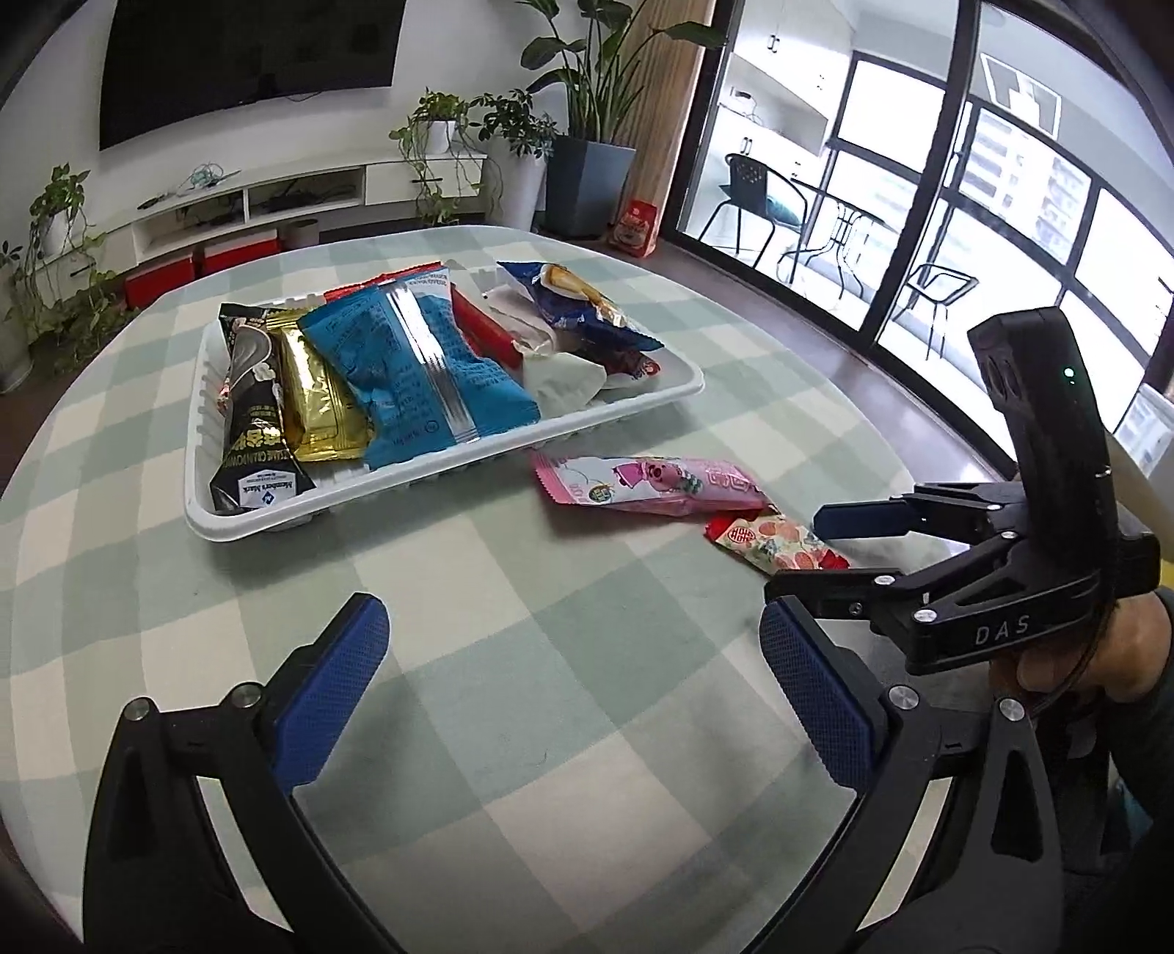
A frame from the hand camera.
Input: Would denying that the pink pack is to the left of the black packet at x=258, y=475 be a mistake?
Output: no
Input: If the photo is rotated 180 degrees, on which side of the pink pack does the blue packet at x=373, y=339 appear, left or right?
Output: right
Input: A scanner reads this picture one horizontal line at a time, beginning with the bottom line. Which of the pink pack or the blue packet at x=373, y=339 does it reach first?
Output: the pink pack
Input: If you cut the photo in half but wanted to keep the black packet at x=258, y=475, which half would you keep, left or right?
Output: left
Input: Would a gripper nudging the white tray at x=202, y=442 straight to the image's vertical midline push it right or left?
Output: right
